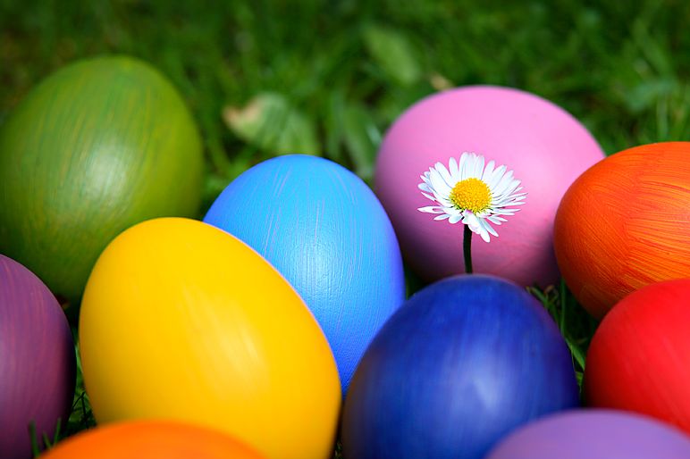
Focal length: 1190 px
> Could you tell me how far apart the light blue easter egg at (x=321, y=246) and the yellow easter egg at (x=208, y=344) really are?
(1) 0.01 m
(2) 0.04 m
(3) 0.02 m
(2) 0.04 m
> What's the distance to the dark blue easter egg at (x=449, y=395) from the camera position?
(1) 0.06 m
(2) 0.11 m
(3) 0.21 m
(3) 0.21 m
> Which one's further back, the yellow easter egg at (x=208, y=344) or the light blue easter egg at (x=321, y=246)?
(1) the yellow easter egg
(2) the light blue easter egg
(2) the light blue easter egg
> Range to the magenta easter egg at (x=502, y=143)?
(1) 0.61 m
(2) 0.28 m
(2) 0.28 m
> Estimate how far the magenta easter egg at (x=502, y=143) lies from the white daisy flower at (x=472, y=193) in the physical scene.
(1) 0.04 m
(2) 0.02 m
(1) 0.04 m
